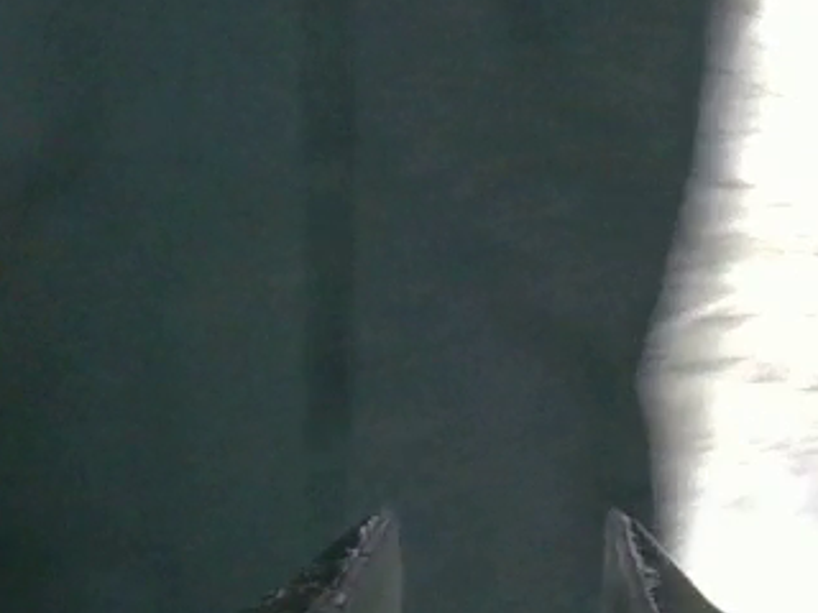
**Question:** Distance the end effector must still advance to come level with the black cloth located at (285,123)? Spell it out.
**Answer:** Four inches.

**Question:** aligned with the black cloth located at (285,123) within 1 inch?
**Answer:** No.

